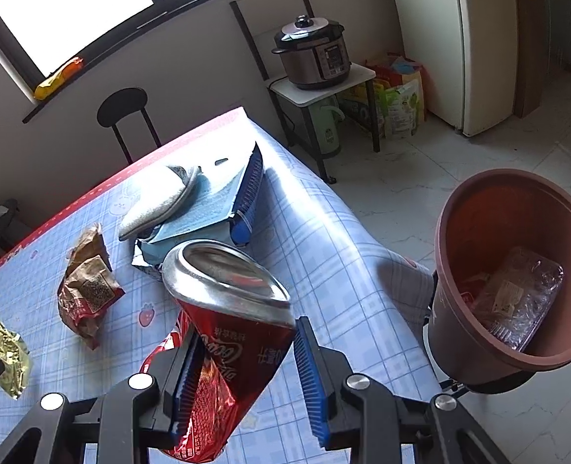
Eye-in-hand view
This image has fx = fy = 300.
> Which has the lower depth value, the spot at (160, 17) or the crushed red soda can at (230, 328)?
the crushed red soda can at (230, 328)
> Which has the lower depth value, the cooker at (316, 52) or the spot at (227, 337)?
the spot at (227, 337)
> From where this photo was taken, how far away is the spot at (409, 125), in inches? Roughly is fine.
~56 inches
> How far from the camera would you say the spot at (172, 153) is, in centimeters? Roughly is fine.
~53 centimeters
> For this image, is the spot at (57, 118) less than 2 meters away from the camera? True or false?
true
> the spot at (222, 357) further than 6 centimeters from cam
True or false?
true
